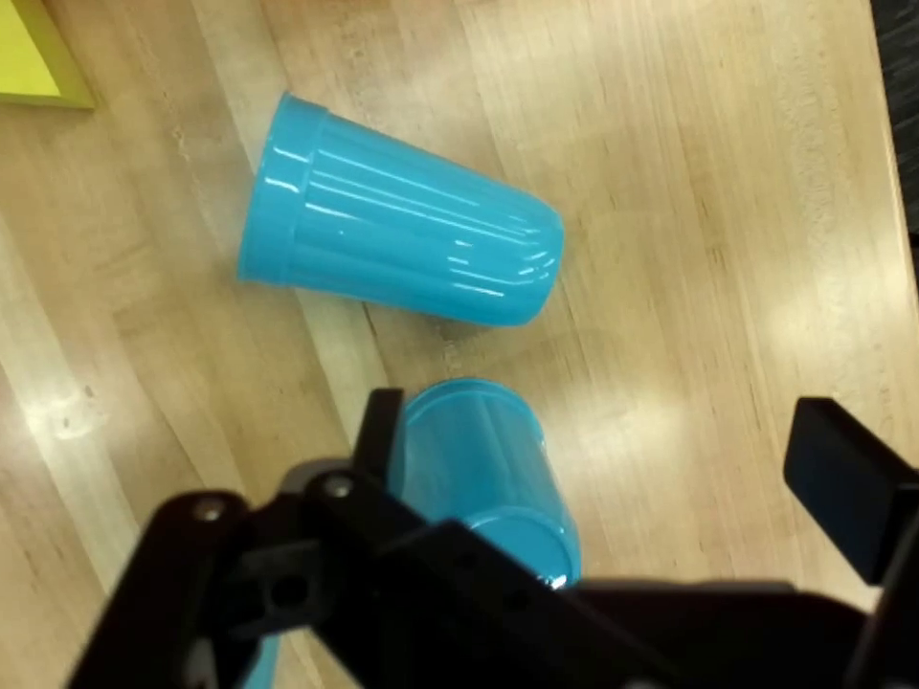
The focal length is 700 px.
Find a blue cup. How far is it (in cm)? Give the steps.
Location: (380, 226)
Edges: (256, 183), (558, 262)
Span in the image = sqrt((558 - 256)**2 + (262 - 183)**2) = 312 px
Actual span ~ 11.8 cm
Distance from the camera = focal length * actual span / span in the image = 700 * 11.8 / 312 = 26.5 cm
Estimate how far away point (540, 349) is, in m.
0.342
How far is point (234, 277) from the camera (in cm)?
32.0
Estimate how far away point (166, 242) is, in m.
0.315
